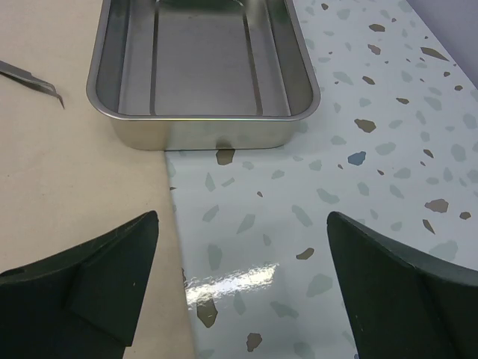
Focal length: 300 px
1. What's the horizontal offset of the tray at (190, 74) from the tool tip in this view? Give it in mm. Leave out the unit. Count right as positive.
-49
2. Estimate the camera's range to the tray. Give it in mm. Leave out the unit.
265
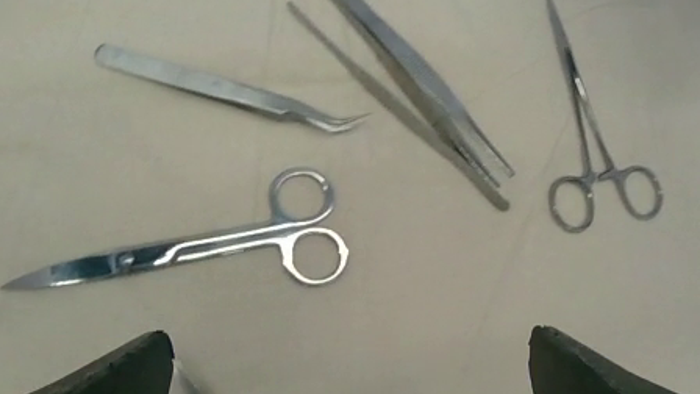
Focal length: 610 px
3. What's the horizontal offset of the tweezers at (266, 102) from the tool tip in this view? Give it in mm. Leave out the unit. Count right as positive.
-43
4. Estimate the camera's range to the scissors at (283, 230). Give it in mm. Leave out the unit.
263
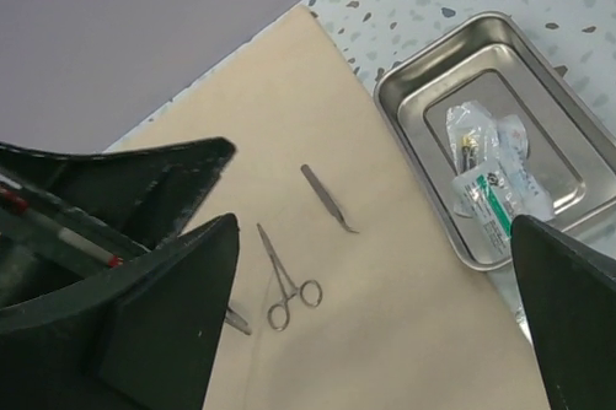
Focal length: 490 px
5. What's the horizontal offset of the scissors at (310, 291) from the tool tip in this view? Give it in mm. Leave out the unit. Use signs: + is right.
-68
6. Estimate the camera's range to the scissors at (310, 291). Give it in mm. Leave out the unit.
491
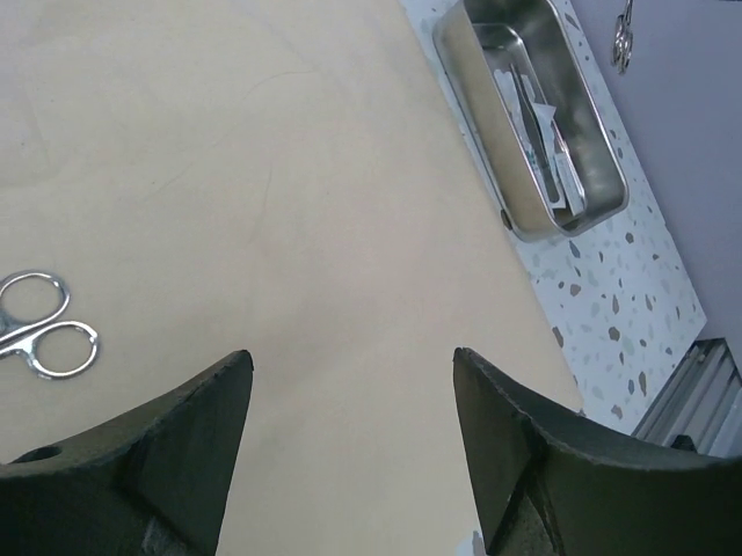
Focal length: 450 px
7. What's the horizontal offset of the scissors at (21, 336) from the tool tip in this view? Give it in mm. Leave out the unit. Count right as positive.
-150
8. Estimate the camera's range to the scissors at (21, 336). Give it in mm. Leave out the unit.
198
